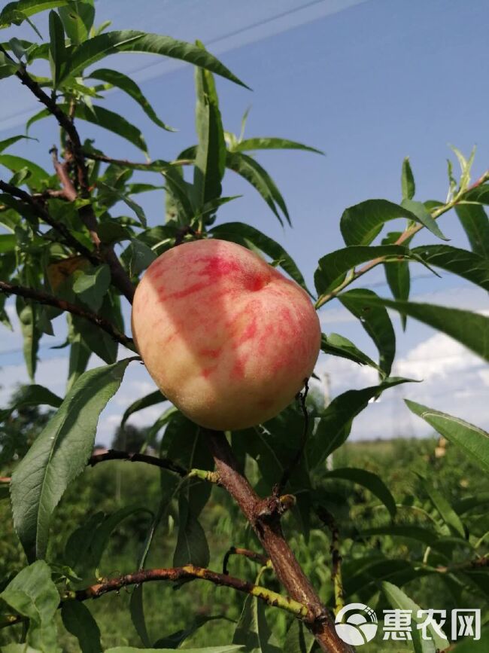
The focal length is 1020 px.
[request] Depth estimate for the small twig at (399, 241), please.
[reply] About 50.9 centimetres.
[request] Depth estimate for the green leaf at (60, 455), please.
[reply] About 40.7 centimetres.
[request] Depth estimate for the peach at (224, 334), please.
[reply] About 41.6 centimetres.
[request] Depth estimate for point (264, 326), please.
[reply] About 41.6 centimetres.
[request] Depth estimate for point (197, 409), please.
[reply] About 42.4 centimetres.
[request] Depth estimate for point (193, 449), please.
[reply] About 50.0 centimetres.
